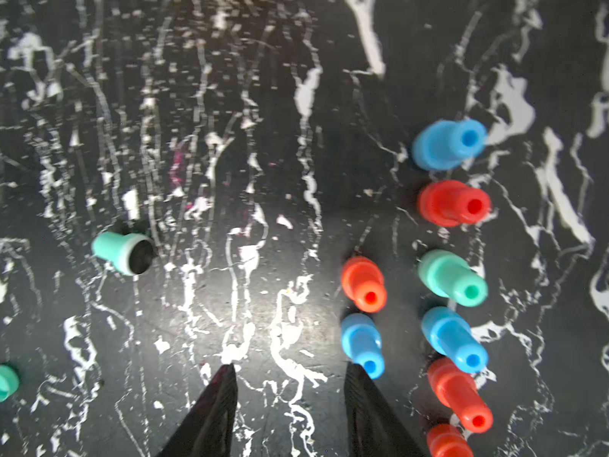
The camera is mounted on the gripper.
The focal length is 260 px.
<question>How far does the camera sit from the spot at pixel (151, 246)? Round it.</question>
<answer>approximately 18 cm</answer>
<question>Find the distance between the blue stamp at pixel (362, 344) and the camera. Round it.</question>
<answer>approximately 16 cm</answer>
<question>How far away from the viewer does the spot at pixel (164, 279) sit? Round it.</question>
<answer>approximately 19 cm</answer>
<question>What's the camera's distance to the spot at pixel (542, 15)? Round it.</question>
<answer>approximately 16 cm</answer>
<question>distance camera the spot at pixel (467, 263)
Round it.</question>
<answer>approximately 18 cm</answer>
